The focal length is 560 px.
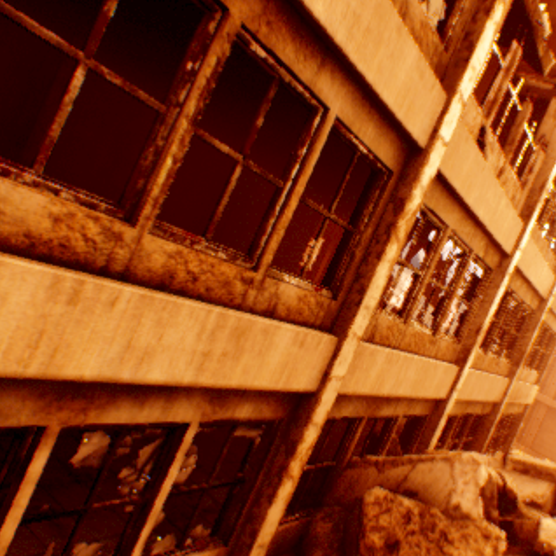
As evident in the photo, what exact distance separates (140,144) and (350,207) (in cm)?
593

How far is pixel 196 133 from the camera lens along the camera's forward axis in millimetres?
4079

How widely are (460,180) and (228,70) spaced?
3.50 metres

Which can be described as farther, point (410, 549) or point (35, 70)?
point (35, 70)

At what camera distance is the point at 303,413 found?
6349 millimetres

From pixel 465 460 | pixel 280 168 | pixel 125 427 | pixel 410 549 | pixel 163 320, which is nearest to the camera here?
pixel 163 320

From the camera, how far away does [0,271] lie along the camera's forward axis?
10.5 feet

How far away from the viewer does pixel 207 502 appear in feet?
26.7

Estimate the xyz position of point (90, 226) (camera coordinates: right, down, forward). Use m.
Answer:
(-1.12, -0.31, 3.64)

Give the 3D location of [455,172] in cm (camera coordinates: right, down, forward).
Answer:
(233, -137, 703)

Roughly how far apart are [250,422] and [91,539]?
2245 millimetres

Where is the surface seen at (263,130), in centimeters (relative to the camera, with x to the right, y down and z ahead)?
(-21, -278, 1078)

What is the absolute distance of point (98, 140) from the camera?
39.4ft

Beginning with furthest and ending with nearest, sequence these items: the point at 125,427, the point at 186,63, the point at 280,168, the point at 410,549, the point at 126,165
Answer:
the point at 280,168 → the point at 126,165 → the point at 410,549 → the point at 125,427 → the point at 186,63

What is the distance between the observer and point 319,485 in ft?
26.9

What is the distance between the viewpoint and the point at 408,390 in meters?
8.60

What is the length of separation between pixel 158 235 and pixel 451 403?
26.8ft

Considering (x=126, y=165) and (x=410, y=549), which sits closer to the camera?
(x=410, y=549)

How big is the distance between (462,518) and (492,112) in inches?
215

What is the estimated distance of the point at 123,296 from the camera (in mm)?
3858

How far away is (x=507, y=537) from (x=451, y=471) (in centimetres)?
317

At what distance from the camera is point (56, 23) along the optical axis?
10.1 meters

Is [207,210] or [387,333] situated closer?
[387,333]
